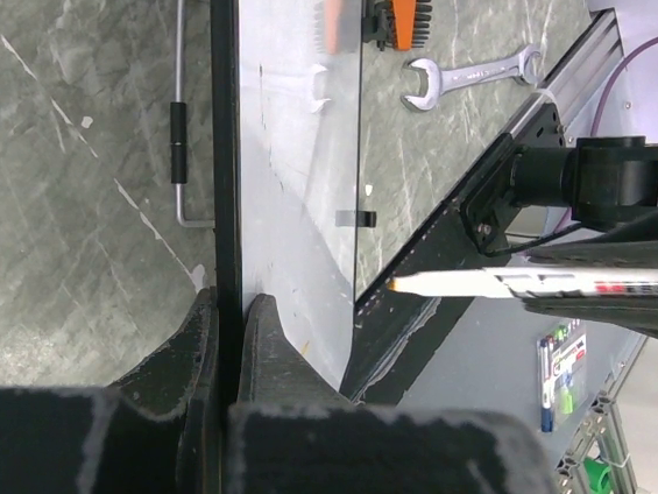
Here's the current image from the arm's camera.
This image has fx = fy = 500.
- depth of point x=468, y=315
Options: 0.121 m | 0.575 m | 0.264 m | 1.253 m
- 0.575 m
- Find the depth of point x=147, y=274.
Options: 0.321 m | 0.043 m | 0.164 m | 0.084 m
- 0.321 m
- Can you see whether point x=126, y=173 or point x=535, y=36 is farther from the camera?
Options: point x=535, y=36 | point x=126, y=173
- point x=535, y=36
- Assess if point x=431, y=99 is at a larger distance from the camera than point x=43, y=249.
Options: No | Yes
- Yes
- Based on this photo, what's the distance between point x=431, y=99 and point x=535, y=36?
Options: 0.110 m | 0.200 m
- 0.200 m
